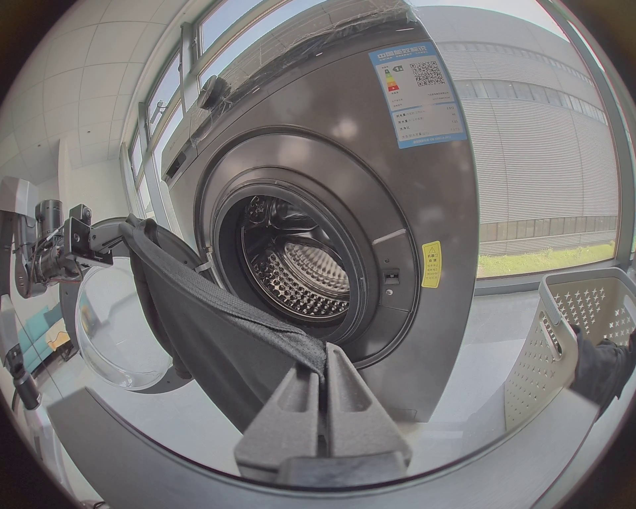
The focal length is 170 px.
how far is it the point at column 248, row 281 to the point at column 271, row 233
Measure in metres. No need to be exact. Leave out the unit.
0.26
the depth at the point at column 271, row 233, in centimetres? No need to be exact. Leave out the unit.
64
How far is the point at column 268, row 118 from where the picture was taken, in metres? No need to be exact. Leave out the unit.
0.18
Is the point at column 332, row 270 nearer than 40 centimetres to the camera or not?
No.
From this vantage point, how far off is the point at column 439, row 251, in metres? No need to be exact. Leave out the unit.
0.16
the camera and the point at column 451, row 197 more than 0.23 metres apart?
No.
